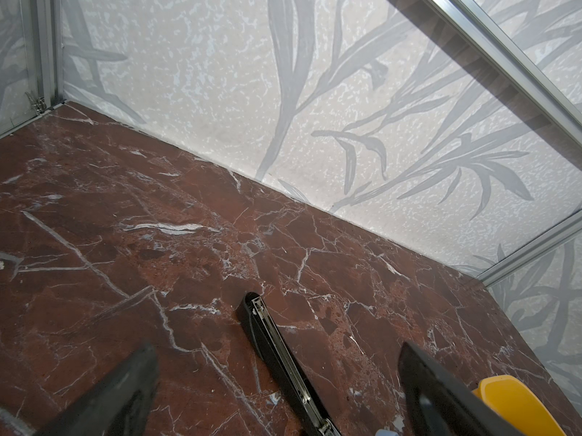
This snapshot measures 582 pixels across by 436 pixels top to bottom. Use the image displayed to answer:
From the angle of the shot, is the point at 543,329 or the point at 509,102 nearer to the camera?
the point at 509,102

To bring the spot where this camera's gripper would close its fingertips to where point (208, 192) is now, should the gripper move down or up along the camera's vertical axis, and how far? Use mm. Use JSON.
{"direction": "up", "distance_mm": 92}

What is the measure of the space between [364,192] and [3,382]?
24.01 inches

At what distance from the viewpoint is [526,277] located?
76.8 centimetres

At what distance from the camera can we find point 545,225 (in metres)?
0.738

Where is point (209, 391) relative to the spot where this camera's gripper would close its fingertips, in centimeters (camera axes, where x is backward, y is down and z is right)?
(-13.3, 10.2, -7.1)

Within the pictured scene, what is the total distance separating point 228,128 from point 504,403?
0.640 m

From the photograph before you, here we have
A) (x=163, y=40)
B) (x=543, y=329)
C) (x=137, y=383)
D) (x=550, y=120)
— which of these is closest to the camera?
(x=137, y=383)

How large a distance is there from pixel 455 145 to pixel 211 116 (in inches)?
20.50

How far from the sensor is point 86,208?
0.279m

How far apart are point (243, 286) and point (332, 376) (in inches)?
5.92

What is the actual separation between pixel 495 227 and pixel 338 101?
0.595 m

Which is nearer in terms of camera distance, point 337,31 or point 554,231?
point 337,31

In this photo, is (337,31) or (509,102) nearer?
(337,31)

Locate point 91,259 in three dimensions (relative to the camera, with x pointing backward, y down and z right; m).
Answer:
(-0.246, 0.041, -0.211)

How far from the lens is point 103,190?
0.307 m

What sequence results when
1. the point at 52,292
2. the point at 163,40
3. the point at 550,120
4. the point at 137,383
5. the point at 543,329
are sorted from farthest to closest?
the point at 543,329 → the point at 550,120 → the point at 163,40 → the point at 52,292 → the point at 137,383

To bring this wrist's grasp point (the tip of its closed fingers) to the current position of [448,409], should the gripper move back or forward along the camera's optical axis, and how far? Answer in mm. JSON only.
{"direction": "back", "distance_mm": 24}

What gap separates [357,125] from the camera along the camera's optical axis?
0.507m

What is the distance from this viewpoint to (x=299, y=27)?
0.395 meters

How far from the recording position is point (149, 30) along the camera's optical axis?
1.224 ft

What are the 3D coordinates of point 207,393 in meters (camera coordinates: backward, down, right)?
(-0.225, 0.154, -0.079)

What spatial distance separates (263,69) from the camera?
427 mm

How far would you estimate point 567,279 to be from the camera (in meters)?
0.696

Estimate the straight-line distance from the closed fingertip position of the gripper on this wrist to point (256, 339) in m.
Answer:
0.198

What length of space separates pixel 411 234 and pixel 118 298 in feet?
2.291

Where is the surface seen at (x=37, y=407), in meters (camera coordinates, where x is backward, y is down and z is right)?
(-0.165, 0.127, -0.181)
